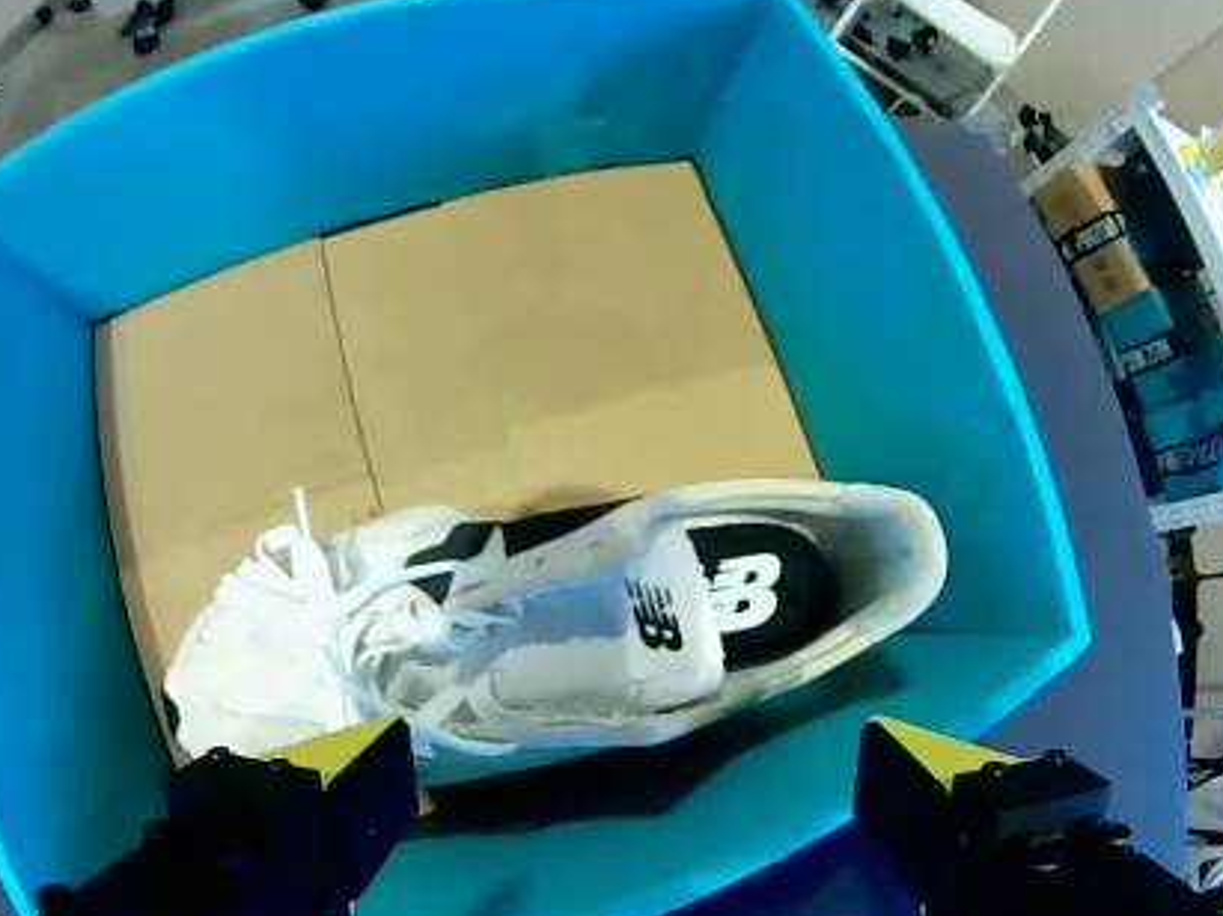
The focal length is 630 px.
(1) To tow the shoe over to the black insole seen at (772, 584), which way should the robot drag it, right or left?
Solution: right
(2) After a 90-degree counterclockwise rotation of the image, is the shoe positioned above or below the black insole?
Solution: below
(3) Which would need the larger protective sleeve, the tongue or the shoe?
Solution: the shoe
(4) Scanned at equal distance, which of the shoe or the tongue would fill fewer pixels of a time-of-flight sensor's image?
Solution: the tongue
